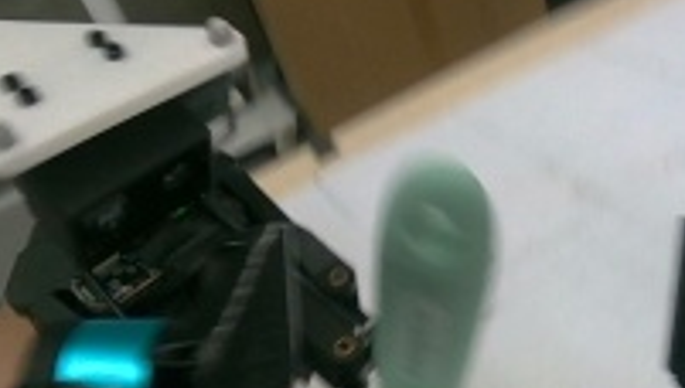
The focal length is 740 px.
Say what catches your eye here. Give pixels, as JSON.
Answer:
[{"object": "utensil", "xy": [424, 335]}]

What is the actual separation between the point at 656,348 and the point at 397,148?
295 millimetres

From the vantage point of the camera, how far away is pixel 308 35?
1.976 meters

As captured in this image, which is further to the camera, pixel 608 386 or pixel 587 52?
pixel 587 52

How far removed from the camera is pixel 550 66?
0.603 m

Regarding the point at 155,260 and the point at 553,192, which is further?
the point at 553,192

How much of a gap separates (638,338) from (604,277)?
49mm

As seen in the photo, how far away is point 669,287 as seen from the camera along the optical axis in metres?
0.354

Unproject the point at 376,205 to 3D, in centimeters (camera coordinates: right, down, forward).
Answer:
(2.5, 0.9, 51.8)

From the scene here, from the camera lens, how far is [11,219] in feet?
8.146

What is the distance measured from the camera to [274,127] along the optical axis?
2177 mm

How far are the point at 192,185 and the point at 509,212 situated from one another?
0.932 ft

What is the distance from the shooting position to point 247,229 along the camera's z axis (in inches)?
8.44

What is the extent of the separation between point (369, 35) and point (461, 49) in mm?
286

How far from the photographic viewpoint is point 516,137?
53.0 centimetres

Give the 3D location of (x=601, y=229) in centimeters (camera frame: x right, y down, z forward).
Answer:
(14.7, 2.0, 40.9)

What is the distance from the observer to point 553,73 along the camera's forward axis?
59.2 centimetres

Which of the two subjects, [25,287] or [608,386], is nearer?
[25,287]
